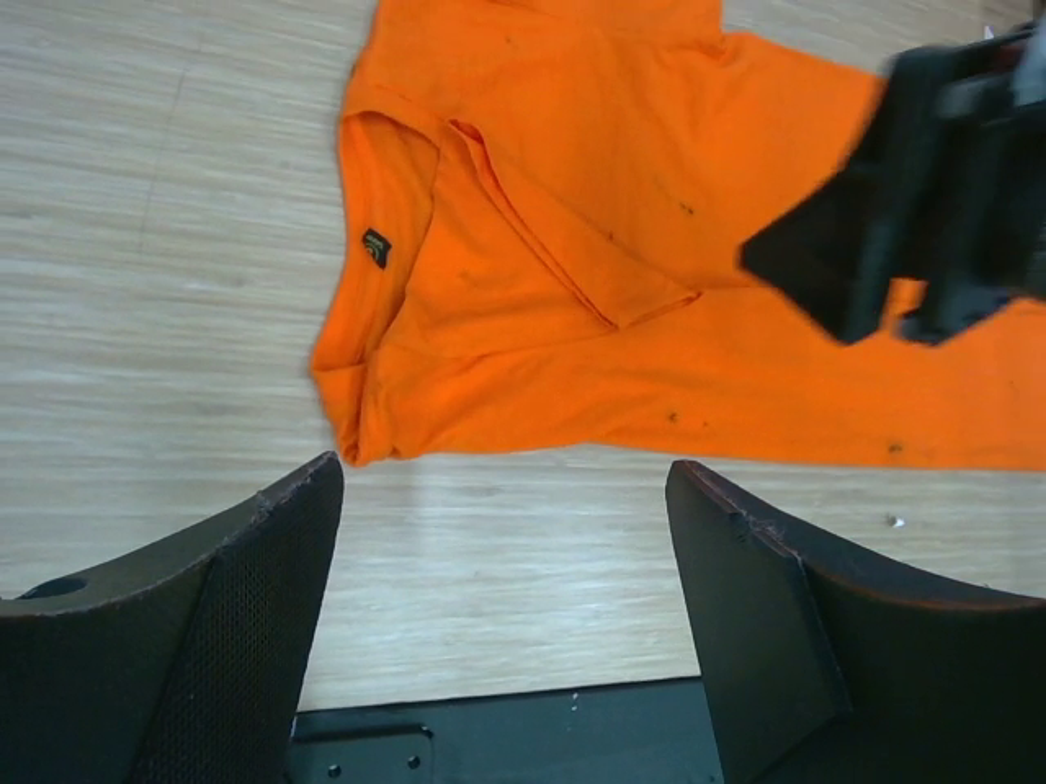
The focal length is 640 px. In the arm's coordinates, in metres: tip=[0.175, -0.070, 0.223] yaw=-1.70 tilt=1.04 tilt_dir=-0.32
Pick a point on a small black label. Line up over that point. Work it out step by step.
Small black label: at (376, 244)
Spot straight below the gripper: (393, 480)
Error right in the image ≈ -0.014 m
Error up in the image ≈ 0.129 m
Image right, in the arm's axes = (cos(yaw), sin(yaw)) = (cos(-1.70), sin(-1.70)) = (-0.129, -0.992)
Image up, in the arm's axes = (-sin(yaw), cos(yaw)) = (0.992, -0.129)
Move = error right × image right + error up × image up = -0.014 × (-0.129, -0.992) + 0.129 × (0.992, -0.129) = (0.130, -0.003) m
Target = tip + move = (0.175, -0.070) + (0.130, -0.003) = (0.305, -0.073) m
Distance to move = √(0.130² + (-0.003)²) = 0.130 m
Lined up before moving (within 0.02 m)? 0.130 ≥ 0.02, so no
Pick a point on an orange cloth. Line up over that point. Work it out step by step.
Orange cloth: at (564, 164)
Spot straight below the gripper: (393, 480)
Error right in the image ≈ 0.101 m
Error up in the image ≈ 0.196 m
Image right, in the arm's axes = (cos(yaw), sin(yaw)) = (cos(-1.70), sin(-1.70)) = (-0.129, -0.992)
Image up, in the arm's axes = (-sin(yaw), cos(yaw)) = (0.992, -0.129)
Move = error right × image right + error up × image up = 0.101 × (-0.129, -0.992) + 0.196 × (0.992, -0.129) = (0.181, -0.125) m
Target = tip + move = (0.175, -0.070) + (0.181, -0.125) = (0.356, -0.195) m
Distance to move = √(0.181² + (-0.125)²) = 0.220 m
Lined up before moving (within 0.02 m)? 0.220 ≥ 0.02, so no
